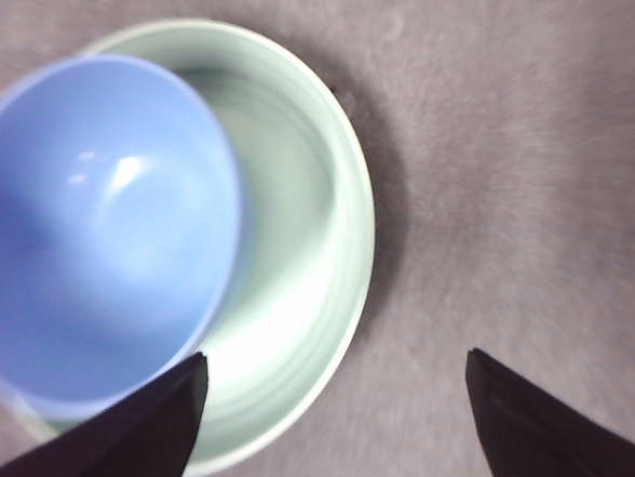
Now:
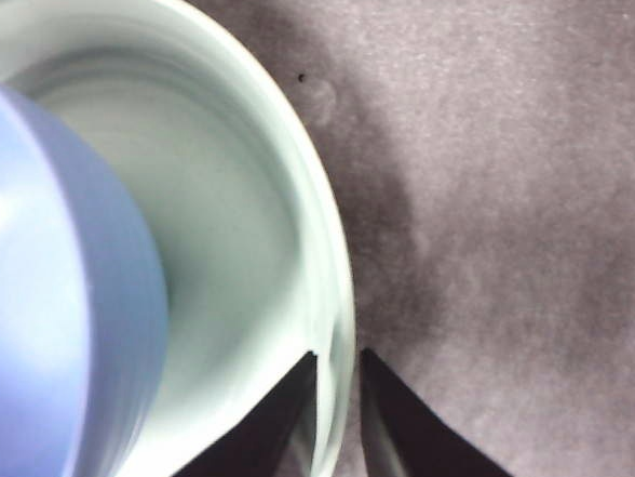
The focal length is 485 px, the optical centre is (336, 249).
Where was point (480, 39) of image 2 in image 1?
[444, 68]
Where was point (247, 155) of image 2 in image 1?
[298, 136]
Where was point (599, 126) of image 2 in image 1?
[515, 117]
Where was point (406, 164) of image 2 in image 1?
[401, 142]
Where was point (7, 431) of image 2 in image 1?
[115, 329]
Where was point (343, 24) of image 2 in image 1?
[360, 58]
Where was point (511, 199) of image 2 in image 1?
[465, 161]
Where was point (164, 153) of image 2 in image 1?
[239, 137]
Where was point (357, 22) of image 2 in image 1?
[369, 57]
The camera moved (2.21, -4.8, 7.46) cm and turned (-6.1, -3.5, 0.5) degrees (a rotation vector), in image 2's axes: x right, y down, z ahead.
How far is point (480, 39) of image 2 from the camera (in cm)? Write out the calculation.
Match in image 1: (444, 68)
Lens distortion: small
With the camera's turn undone = (444, 68) rotated by (6.1, 3.5, -0.5) degrees = (480, 2)
Disparity in y = 2 - 39 = -37 px
Pixels from centre = 2 - 249 = -247 px
Depth = (focal length * move down - pixels from centre * move ahead) / disparity = (485 * (-4.8) - (-247) * 7.46) / (-37) = (-2328 - (-1842.62)) / (-37) = -485.38 / (-37) = 13.1 cm
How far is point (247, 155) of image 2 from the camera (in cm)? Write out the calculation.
Match in image 1: (298, 136)
Lens distortion: small
With the camera's turn undone = (298, 136) rotated by (6.1, 3.5, -0.5) degrees = (326, 81)
Disparity in x = 326 - 247 = 79 px
Pixels from centre = 326 - 336 = -10 px
Depth = (focal length * move right - pixels from centre * move ahead) / disparity = (485 * 2.21 - (-10) * 7.46) / 79 = (1071.85 - (-74.6)) / 79 = 1146.45 / 79 = 14.5 cm
